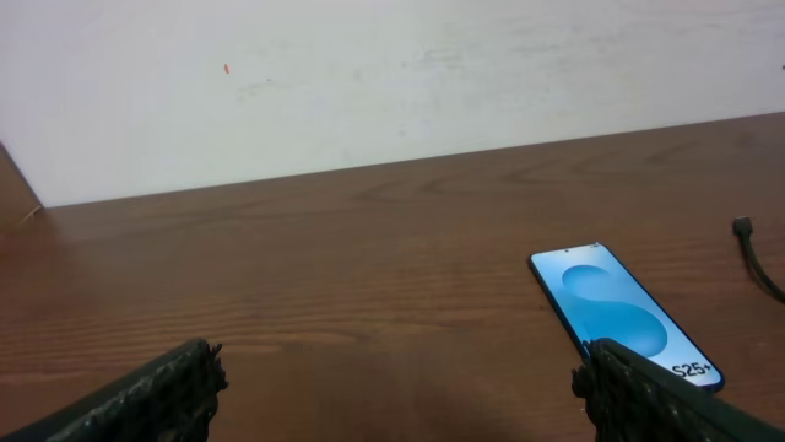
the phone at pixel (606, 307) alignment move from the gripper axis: 16 cm to the right / 12 cm down
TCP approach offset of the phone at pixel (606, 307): 18 cm
